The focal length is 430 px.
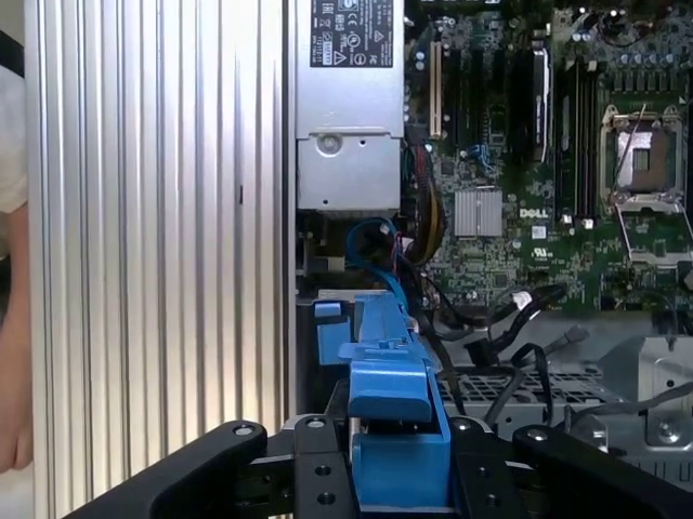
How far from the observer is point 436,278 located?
40.4 centimetres

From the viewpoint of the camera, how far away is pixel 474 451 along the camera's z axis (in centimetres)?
9.9

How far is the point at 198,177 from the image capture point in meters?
0.432

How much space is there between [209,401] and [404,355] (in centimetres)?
36.8

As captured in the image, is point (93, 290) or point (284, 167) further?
point (93, 290)

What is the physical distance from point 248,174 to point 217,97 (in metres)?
0.083

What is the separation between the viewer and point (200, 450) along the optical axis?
0.316ft

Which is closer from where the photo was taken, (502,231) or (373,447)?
(373,447)

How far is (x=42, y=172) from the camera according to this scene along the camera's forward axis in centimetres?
43.1

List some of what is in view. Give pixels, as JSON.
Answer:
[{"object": "blue cable", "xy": [399, 290]}]

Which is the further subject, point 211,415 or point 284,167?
point 211,415

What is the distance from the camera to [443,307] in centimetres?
40.4

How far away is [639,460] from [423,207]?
25.6cm

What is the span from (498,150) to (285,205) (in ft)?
0.778

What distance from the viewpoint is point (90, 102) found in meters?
0.425

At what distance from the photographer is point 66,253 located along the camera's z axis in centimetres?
43.4

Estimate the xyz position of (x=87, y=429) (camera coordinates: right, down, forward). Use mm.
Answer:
(-271, 172, 441)

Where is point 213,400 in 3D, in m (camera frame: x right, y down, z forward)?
(-0.137, 0.140, 0.438)
